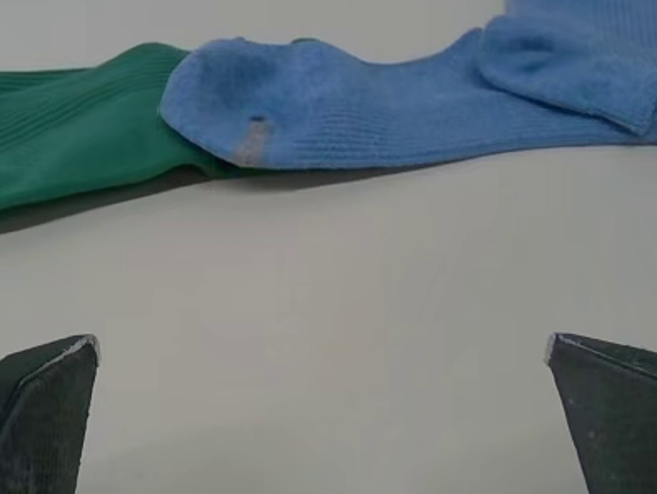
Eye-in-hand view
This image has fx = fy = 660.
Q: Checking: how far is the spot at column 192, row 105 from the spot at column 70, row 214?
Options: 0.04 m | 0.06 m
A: 0.06 m
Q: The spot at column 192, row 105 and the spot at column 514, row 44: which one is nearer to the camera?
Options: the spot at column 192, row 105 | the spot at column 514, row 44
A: the spot at column 192, row 105
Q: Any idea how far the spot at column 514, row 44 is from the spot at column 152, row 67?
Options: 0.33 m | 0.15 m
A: 0.15 m
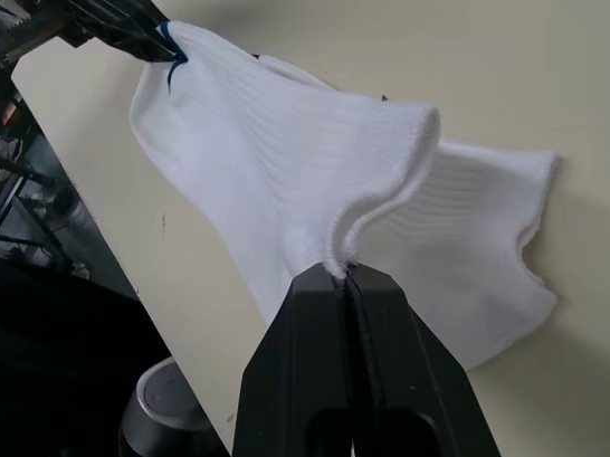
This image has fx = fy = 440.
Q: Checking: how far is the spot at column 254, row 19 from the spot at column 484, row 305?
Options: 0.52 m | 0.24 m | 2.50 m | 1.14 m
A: 0.24 m
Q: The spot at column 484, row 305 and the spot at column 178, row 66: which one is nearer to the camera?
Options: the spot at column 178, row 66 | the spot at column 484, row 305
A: the spot at column 484, row 305
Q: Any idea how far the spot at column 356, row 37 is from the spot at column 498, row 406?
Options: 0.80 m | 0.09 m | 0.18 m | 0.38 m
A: 0.18 m
